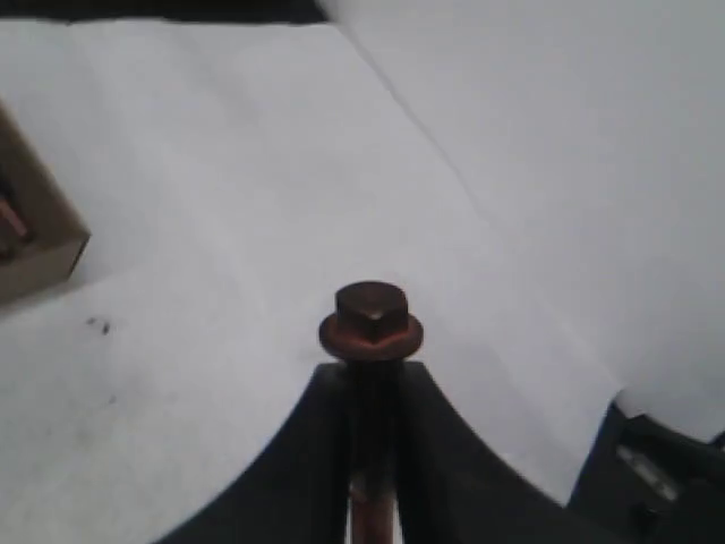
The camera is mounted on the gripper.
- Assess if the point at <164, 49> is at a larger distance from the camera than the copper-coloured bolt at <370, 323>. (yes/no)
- Yes.
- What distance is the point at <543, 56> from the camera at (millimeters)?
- Roughly 577 mm from the viewpoint.
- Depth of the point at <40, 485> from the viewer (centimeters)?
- Estimated at 30.4 cm.
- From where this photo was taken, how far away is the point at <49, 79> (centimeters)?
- 46.3 cm from the camera.
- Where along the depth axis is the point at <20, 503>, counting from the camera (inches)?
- Close to 11.6 in.
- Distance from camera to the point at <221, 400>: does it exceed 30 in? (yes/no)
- No.
